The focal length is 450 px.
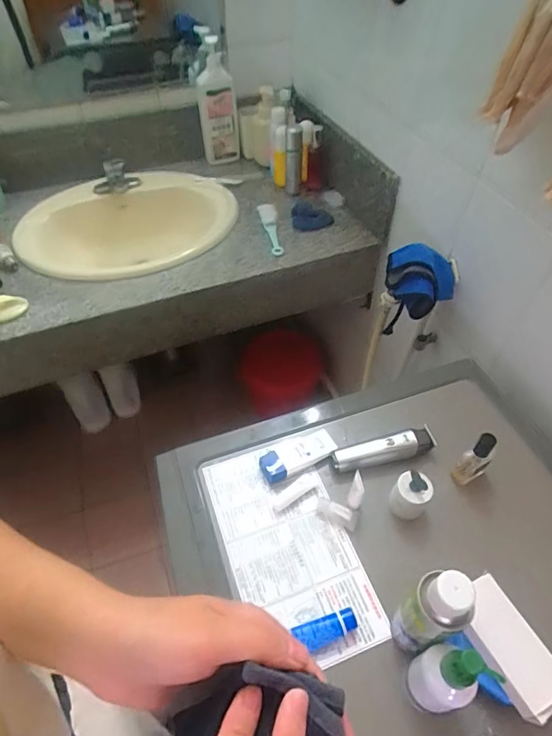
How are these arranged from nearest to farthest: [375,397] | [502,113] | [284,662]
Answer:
[284,662], [502,113], [375,397]

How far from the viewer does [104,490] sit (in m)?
1.728

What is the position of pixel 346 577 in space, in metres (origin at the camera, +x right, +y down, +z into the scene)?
(0.085, 0.253, 0.543)

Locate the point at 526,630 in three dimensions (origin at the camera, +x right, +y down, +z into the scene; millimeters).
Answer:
(253, 265, 454)

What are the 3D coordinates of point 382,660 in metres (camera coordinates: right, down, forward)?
(0.115, 0.316, 0.486)

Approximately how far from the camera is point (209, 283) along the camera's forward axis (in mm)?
966

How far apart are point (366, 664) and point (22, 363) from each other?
82.6 cm

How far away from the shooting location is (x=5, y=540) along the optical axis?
29.9cm

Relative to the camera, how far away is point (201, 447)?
653 millimetres

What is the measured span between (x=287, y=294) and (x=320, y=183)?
37.4cm

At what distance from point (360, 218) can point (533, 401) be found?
588 millimetres

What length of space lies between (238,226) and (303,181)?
24.8 cm

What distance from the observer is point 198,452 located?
649 millimetres

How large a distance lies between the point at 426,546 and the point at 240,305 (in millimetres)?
656

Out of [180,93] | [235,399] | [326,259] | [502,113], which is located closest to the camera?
[502,113]

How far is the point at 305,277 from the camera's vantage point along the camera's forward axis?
1054 mm

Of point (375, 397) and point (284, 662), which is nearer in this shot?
point (284, 662)

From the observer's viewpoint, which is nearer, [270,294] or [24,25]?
[270,294]

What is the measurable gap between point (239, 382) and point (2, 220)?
2.956ft

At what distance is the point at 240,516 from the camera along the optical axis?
594 millimetres

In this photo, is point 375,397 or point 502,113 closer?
point 502,113

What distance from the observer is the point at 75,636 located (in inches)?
9.28

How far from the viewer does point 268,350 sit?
1664 mm
